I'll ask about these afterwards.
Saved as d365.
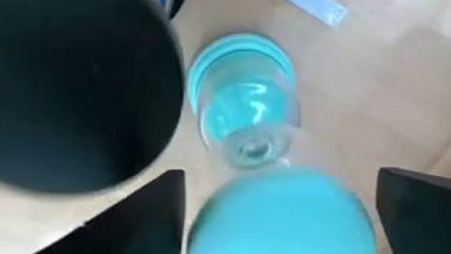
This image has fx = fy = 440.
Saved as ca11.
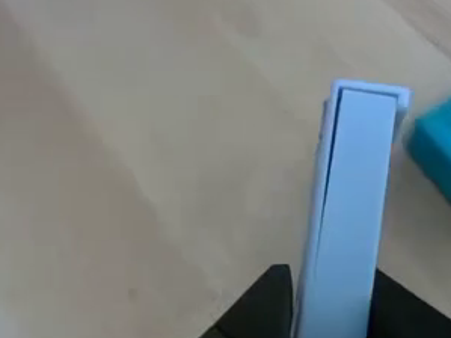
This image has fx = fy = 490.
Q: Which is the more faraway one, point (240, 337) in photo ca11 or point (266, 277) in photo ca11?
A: point (266, 277) in photo ca11
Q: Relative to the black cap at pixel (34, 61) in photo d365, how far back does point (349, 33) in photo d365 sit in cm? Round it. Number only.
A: 11
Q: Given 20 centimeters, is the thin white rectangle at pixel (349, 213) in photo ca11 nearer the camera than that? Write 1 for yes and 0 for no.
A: 1
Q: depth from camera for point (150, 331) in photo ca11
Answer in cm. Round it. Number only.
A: 13
